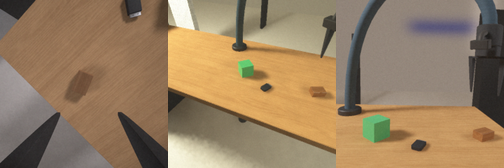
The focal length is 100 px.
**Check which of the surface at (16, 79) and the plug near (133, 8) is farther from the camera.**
Checking the surface at (16, 79) against the plug near (133, 8), the farther from the camera turns out to be the surface at (16, 79).

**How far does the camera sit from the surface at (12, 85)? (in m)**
In camera coordinates, the surface at (12, 85) has a depth of 1.079 metres.

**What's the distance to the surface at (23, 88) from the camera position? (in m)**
The surface at (23, 88) sits 1.078 metres from the camera.

